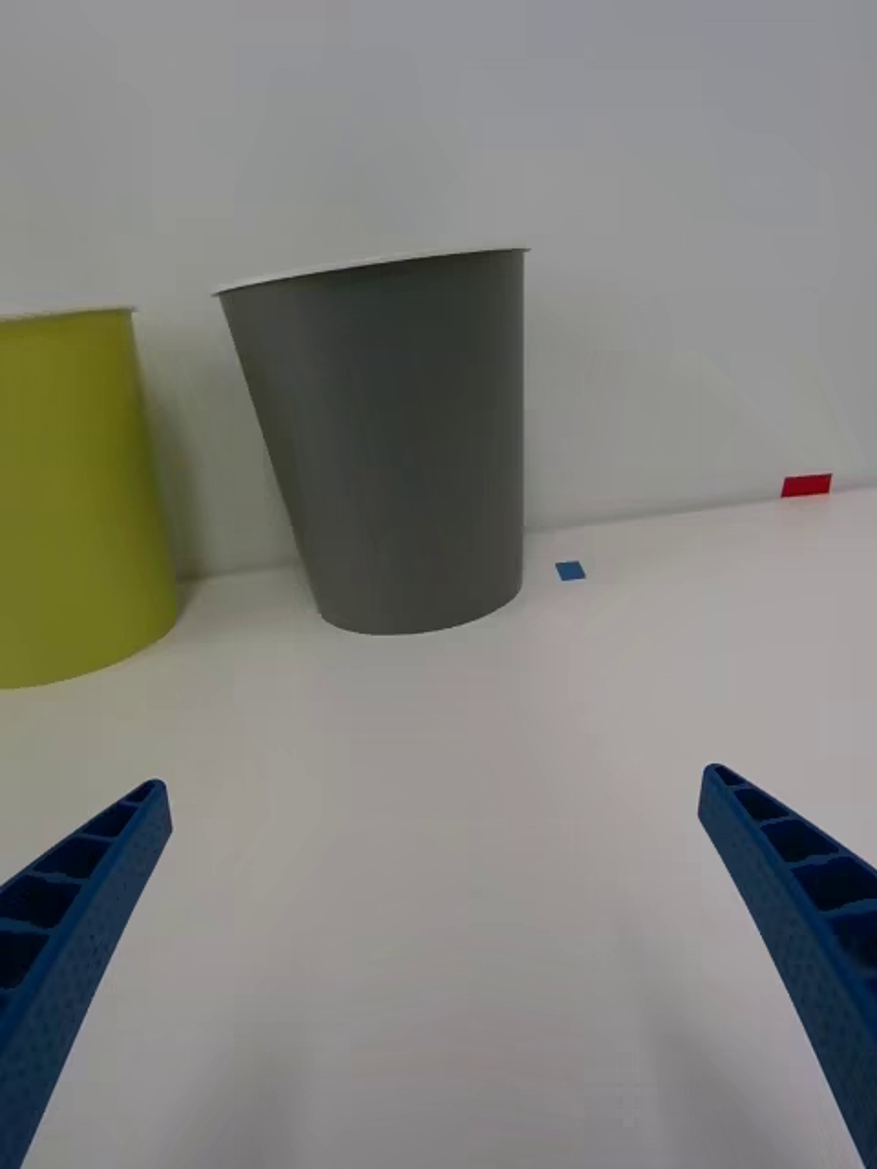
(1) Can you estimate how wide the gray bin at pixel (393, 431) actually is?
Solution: Close to 16.2 cm.
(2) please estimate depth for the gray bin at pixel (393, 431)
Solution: Depth: 41.9 cm.
